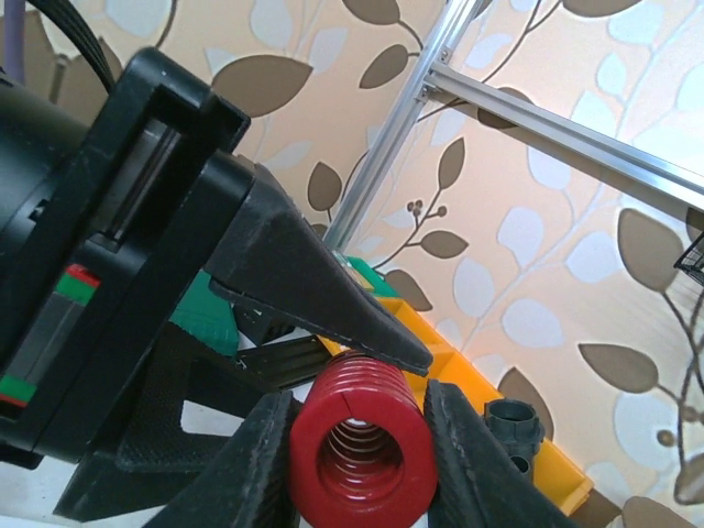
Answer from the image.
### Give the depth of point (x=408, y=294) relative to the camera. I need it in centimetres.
Approximately 70.4 centimetres

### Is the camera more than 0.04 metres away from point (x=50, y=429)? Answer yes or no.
Yes

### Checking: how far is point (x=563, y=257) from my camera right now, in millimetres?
Approximately 546 millimetres

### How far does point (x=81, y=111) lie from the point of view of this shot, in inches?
Approximately 18.5 inches

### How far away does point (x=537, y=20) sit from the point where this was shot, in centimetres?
Approximately 60.0 centimetres

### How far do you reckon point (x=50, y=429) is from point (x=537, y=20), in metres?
Approximately 0.718 metres

